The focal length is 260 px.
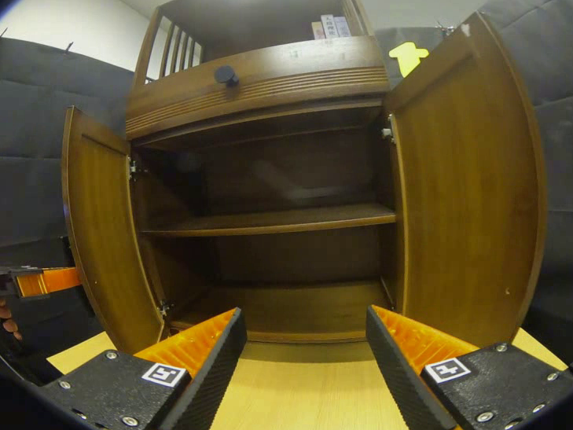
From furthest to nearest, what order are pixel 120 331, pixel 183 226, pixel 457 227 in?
pixel 183 226, pixel 120 331, pixel 457 227

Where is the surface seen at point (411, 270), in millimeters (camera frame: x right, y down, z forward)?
(191, 100, 349)

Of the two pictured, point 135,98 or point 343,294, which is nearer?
point 135,98

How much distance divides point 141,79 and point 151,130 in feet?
0.62

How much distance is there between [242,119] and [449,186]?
349mm

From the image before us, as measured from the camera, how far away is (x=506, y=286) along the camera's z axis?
0.421ft

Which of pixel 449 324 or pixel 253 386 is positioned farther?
pixel 253 386

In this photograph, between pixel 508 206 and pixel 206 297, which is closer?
pixel 508 206

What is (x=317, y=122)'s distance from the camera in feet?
1.60

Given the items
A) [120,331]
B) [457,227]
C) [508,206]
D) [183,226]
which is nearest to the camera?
[508,206]

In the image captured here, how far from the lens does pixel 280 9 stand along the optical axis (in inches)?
21.63

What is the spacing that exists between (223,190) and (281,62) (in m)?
0.53

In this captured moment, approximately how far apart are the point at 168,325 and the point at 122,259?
0.765 ft

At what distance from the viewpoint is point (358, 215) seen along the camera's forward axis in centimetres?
44.4

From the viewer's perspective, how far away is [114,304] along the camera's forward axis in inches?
15.50

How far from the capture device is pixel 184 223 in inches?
23.24

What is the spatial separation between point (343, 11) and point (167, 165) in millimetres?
753

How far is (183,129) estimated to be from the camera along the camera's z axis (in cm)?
43.8

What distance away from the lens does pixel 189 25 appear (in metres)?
0.59

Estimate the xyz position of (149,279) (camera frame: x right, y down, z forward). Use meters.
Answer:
(-0.319, 0.174, 0.511)

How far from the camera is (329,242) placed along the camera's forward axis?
2.574ft

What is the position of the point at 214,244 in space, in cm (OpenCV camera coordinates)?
(-25.5, 12.0, 87.0)

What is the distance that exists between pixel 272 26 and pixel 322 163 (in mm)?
606
